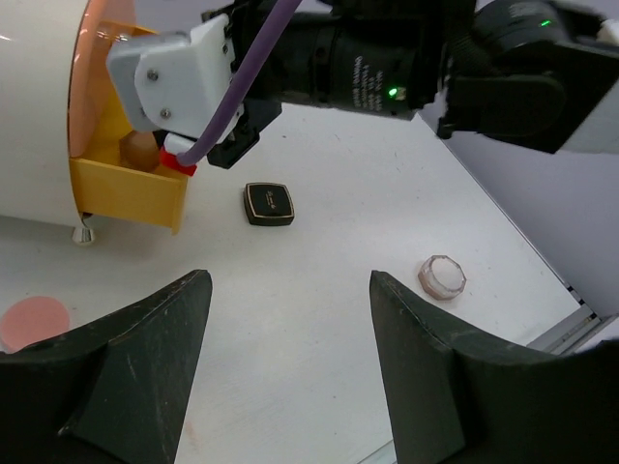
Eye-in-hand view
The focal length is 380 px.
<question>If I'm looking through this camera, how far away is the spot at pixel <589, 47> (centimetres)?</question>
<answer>18.0 centimetres from the camera.</answer>
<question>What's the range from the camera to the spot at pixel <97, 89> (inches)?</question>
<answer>It's 12.1 inches away.</answer>
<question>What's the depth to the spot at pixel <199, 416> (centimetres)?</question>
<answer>37.6 centimetres from the camera.</answer>
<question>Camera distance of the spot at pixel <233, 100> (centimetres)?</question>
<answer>Looks like 17.2 centimetres.</answer>
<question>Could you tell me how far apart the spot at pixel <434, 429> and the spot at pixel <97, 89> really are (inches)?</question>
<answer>About 13.4 inches apart.</answer>
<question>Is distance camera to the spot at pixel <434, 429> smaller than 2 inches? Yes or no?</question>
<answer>No</answer>
